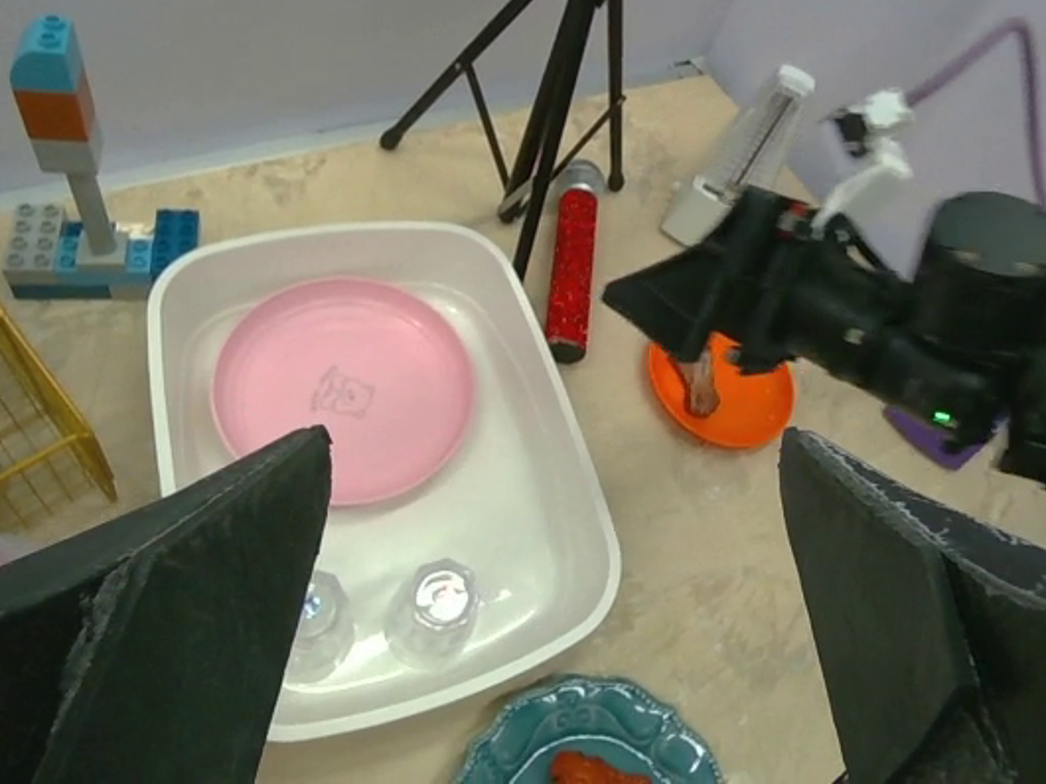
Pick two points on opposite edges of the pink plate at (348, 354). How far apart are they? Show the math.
Actual span ≈ 19.9 cm
Edge pixels: (233, 331), (458, 441)
Apparent span = √((458 - 233)² + (441 - 331)²) = 250 px
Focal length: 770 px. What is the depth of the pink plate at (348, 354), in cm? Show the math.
Distance from the camera = focal length · actual span / apparent span = 770 · 19.9 / 250 = 61.3 cm
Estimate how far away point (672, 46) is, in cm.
100.9
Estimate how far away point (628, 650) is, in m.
0.581
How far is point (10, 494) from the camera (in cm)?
50.2
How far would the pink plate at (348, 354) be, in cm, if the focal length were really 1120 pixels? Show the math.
Distance from the camera = focal length · actual span / apparent span = 1120 · 19.9 / 250 = 89.2 cm
